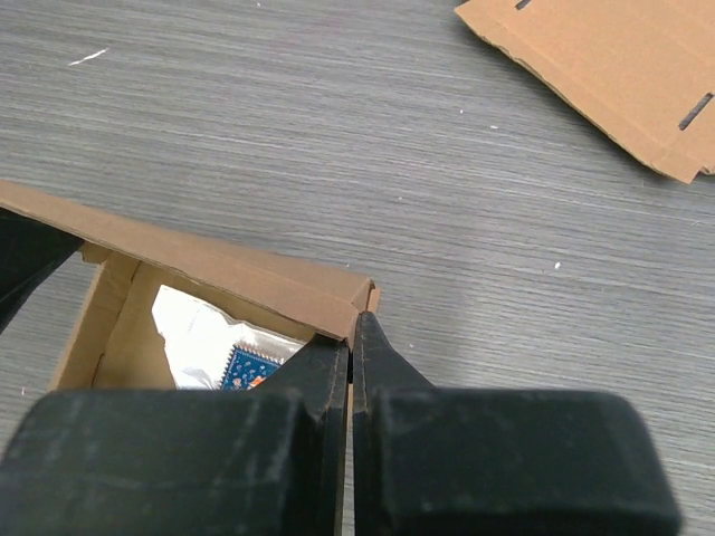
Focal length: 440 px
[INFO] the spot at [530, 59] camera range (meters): 0.258
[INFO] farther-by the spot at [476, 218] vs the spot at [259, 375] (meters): 0.044
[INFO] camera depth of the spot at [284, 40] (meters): 0.278
